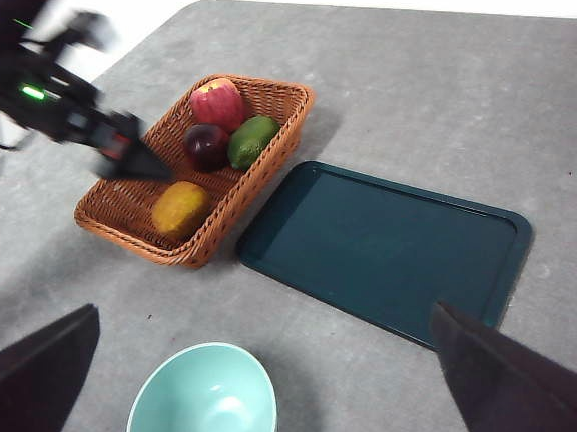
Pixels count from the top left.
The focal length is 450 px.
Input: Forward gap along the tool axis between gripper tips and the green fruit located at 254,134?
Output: approximately 42.9 cm
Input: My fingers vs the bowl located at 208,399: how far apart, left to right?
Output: 4.9 cm left
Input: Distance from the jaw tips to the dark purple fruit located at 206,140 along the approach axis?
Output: approximately 43.6 cm
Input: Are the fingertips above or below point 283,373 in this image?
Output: above
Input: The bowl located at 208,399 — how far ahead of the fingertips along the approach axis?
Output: approximately 20.6 cm
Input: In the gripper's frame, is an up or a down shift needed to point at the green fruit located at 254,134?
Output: down
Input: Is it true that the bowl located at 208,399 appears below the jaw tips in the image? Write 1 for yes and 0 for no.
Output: 1
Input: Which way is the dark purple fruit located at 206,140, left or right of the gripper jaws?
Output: left
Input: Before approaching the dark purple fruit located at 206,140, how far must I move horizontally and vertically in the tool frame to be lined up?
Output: 7.0 cm left, then 4.8 cm down
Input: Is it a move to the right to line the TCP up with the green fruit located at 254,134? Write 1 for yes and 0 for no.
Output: 0
